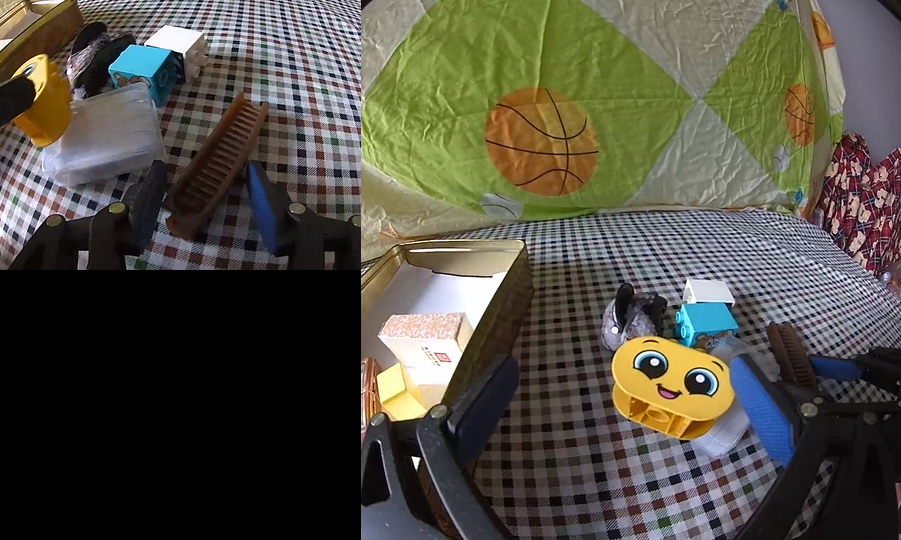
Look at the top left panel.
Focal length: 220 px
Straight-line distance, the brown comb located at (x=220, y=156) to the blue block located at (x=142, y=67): 8 cm.
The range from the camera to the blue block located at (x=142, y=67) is 14 cm.
